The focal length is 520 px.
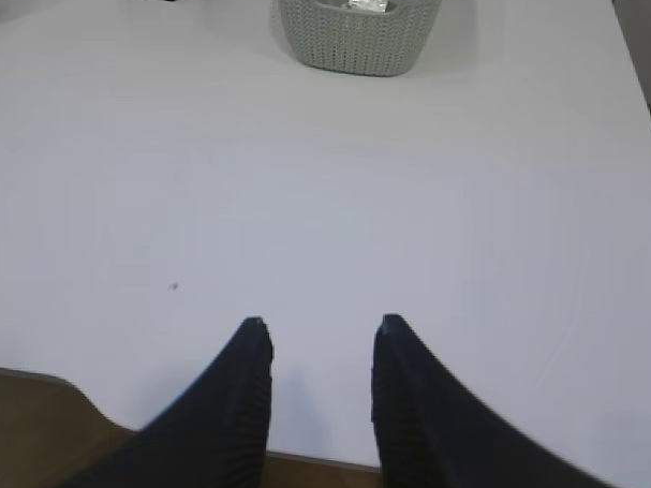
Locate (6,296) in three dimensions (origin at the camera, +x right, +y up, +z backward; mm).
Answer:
(-221, -36, -369)

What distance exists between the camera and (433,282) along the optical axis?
15.34 inches

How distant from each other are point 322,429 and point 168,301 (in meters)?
0.137

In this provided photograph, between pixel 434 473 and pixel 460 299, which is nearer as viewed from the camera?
pixel 434 473

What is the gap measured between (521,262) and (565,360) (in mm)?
77

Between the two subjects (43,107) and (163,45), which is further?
(163,45)

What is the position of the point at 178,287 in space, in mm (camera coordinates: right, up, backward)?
(-105, -31, -379)

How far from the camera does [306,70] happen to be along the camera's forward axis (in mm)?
507

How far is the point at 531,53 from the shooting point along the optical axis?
0.536m

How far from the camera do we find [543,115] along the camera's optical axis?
487 millimetres

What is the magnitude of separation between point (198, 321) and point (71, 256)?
110 mm

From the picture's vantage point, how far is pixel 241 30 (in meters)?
0.534

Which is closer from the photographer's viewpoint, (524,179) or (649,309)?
(649,309)

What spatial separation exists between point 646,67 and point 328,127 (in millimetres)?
1357

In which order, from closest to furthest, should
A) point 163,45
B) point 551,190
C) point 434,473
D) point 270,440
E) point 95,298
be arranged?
point 434,473
point 270,440
point 95,298
point 551,190
point 163,45

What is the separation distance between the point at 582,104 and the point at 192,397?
1.689ft

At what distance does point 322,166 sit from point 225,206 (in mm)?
89

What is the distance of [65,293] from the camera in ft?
1.223

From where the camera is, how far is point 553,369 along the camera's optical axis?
35.9 centimetres

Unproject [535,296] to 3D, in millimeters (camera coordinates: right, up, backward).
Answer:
(153, -38, -387)

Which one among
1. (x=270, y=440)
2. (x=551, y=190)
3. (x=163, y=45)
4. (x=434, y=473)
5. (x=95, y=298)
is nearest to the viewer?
(x=434, y=473)

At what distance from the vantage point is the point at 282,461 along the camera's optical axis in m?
0.327

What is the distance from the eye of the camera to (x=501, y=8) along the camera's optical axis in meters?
0.575
